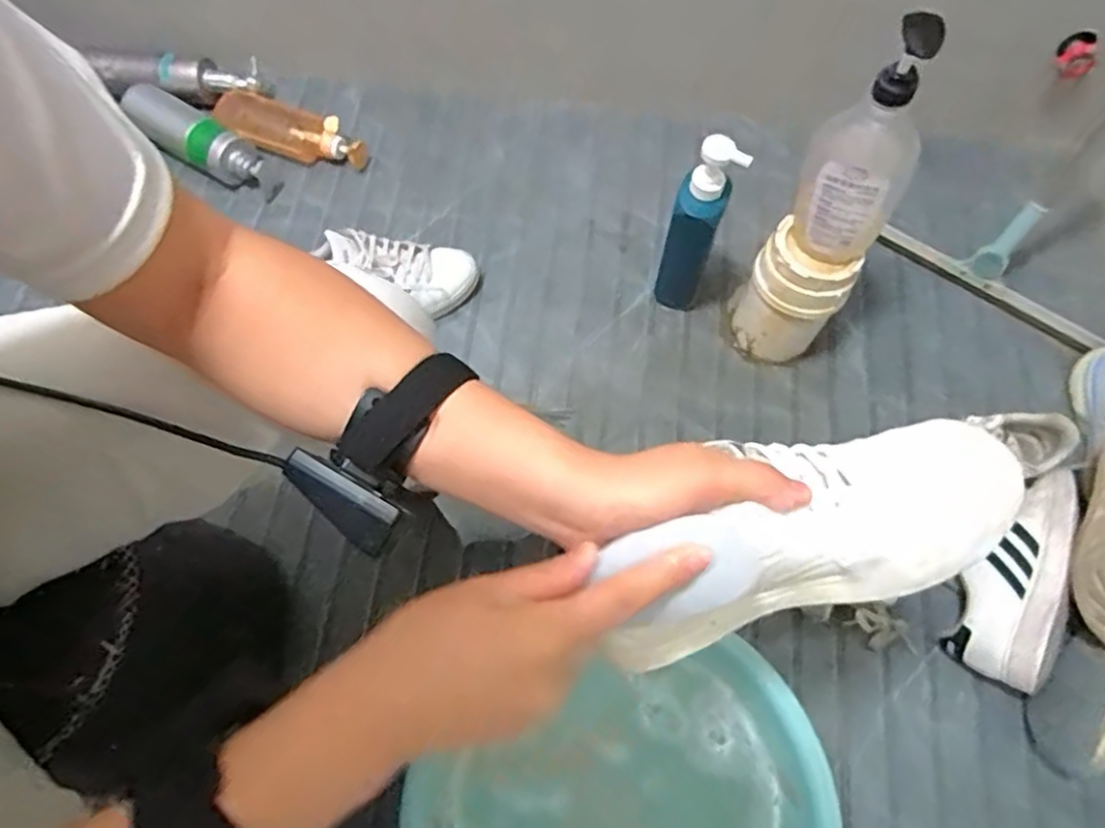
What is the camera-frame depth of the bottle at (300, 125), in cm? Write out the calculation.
Opposite edges: (213, 109), (369, 156)
Physical size across the line of sight ≈ 24.7 cm
Size in the image = √((369 - 213)² + (156 - 109)²) = 163 px
Focal length ≈ 670 px
Distance from the camera = focal length · physical size / size in the image = 670 · 24.7 / 163 = 101.5 cm
